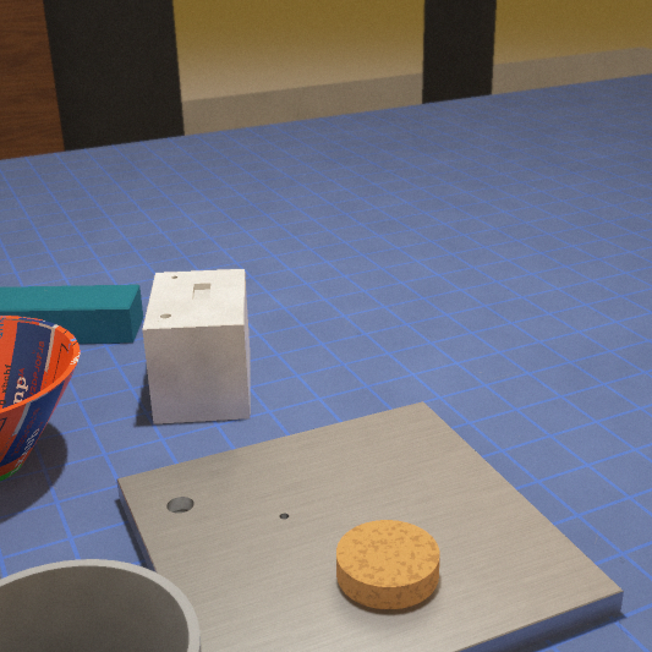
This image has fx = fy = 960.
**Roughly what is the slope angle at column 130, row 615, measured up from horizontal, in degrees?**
86°

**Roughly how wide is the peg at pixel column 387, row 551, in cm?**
4.5 centimeters

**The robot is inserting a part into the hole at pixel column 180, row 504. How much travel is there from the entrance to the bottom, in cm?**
0.8 centimeters

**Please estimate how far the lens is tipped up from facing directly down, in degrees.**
64°

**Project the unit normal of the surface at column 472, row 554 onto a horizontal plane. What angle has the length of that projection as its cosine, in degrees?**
90°

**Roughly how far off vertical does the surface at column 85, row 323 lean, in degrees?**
0°

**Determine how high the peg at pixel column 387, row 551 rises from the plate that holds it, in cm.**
1.2 centimeters

